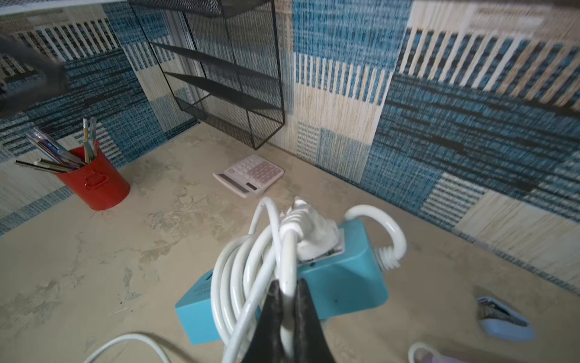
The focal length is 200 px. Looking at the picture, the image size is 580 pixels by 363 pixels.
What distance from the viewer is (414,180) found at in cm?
43.0

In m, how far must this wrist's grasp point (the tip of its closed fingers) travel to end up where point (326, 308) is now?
0.05

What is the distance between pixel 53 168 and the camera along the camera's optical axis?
40.1cm

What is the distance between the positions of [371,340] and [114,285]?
0.46 meters

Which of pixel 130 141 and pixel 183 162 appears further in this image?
pixel 130 141

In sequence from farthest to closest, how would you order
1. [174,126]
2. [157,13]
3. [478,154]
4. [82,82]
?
1. [174,126]
2. [157,13]
3. [82,82]
4. [478,154]

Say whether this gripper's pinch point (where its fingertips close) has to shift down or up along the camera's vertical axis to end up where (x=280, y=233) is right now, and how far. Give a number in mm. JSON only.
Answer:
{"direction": "up", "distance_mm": 23}

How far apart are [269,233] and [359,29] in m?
0.38

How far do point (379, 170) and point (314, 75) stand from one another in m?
0.25

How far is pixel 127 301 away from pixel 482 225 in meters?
0.66

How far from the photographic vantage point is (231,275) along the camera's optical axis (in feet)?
0.43

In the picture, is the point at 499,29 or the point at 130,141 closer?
the point at 499,29

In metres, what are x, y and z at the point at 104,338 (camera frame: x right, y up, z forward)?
(-0.289, -0.234, 0.323)

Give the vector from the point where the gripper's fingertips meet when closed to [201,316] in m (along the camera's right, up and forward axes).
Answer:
(-0.066, -0.047, 0.061)

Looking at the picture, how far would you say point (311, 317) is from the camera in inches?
2.82

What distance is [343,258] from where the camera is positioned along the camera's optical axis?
0.12m

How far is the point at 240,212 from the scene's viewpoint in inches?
18.65

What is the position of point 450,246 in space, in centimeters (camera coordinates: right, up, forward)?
(31.9, -12.2, 39.6)

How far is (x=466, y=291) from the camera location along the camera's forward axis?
34.8cm

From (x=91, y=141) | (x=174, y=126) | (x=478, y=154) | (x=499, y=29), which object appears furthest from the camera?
(x=174, y=126)

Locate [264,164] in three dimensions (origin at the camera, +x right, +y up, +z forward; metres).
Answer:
(-0.061, 0.038, 0.559)

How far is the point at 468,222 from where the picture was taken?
403mm

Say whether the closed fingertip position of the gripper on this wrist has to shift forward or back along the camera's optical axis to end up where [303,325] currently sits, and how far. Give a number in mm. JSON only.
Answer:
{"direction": "back", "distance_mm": 26}

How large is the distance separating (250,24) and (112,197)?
1.653ft

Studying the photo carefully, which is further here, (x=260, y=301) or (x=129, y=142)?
(x=129, y=142)

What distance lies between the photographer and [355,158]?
0.50 metres

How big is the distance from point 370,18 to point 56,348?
695mm
